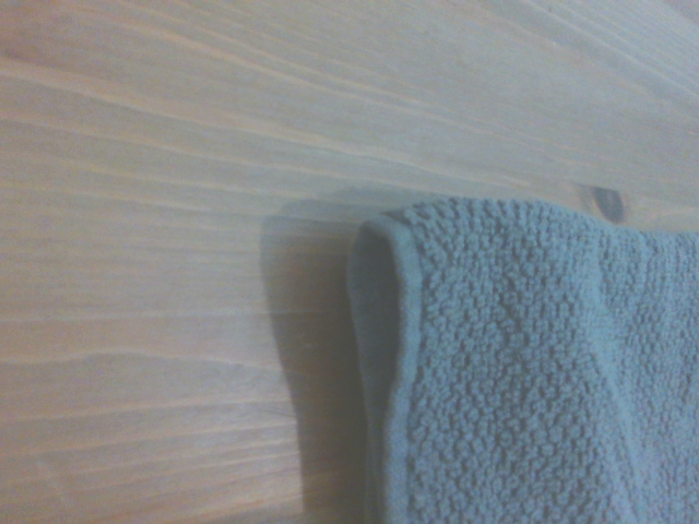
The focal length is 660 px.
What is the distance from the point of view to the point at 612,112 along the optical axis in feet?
0.958

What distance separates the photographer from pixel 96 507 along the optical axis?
0.124m

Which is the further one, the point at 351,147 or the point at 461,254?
the point at 351,147

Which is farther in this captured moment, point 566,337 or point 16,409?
point 566,337

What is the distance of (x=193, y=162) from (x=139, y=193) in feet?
0.051

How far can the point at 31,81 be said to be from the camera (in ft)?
0.408

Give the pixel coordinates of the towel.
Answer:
[514,370]

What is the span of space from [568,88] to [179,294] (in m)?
0.194

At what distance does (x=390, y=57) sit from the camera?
0.641ft

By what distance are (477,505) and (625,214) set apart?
0.584 ft

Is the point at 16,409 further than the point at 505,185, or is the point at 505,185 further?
the point at 505,185

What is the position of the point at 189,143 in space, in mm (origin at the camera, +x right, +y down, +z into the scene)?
(-35, -28, 146)

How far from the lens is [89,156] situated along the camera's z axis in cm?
13.1

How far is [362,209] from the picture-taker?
0.181m

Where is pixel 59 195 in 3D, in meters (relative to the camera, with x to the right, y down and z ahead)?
(-0.054, -0.014, 0.126)

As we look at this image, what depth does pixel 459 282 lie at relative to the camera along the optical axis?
6.24 inches

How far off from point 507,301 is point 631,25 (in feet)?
0.706

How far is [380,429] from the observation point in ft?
0.506
